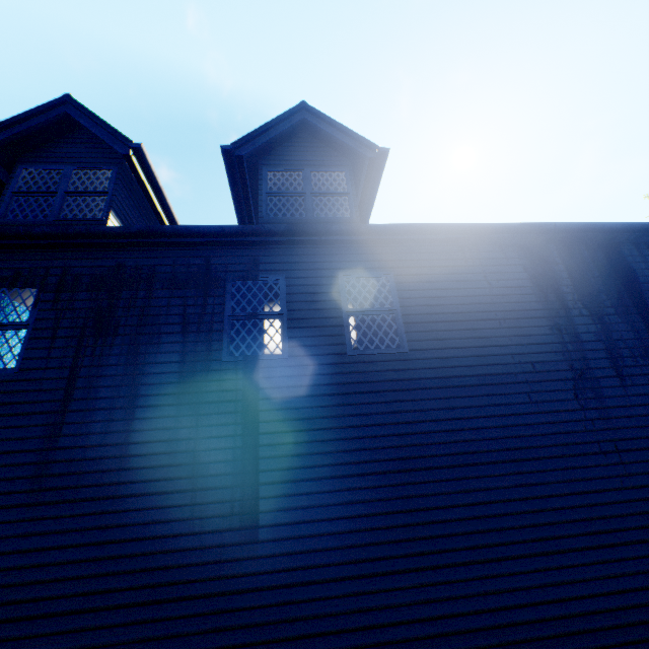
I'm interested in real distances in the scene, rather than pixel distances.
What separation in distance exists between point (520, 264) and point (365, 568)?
19.5 feet

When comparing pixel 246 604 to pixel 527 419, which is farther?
pixel 527 419

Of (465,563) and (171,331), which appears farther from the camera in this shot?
(171,331)

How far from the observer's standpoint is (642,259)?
6.78 meters

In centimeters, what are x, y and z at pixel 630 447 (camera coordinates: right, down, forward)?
(480, 193, 509)

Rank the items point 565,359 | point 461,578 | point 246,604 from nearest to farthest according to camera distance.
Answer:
point 246,604
point 461,578
point 565,359

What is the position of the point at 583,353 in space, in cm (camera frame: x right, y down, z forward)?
(458, 51, 573)

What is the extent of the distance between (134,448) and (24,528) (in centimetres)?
145

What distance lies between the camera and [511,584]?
4.22m

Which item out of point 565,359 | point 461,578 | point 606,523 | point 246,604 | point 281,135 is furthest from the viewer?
point 281,135

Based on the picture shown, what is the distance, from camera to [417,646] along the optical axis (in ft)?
12.7

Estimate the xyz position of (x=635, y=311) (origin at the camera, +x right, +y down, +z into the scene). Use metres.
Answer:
(5.93, -0.24, 6.20)

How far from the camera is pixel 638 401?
5.43 m

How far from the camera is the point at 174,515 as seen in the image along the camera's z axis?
4.24 m

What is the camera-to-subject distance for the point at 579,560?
4.39 meters

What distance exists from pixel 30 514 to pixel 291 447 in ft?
11.0

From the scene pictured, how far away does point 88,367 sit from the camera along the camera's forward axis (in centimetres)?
495

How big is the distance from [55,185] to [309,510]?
29.3ft

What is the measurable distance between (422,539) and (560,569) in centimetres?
188

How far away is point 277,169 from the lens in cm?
730

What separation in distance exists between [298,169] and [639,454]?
813 cm

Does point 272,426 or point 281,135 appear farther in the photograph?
point 281,135

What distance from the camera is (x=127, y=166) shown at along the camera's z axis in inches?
283
